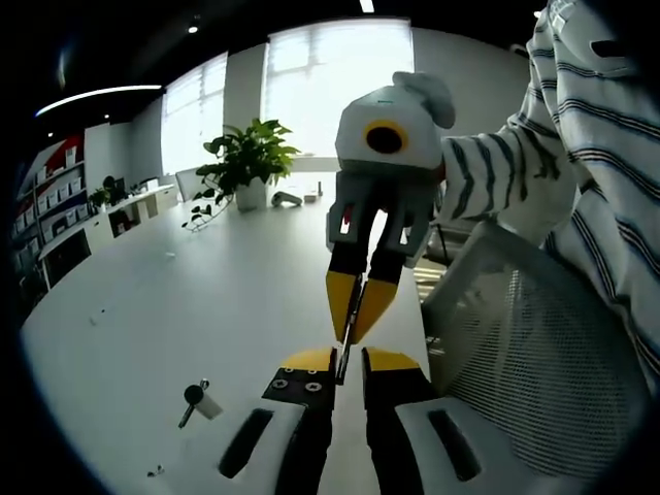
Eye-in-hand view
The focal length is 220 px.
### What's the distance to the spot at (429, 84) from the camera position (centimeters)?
11.0 centimeters or so.

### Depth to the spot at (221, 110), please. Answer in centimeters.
Around 225.1 centimeters.

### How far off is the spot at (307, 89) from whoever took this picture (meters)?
Depth: 1.960 meters.

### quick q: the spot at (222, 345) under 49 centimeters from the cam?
yep

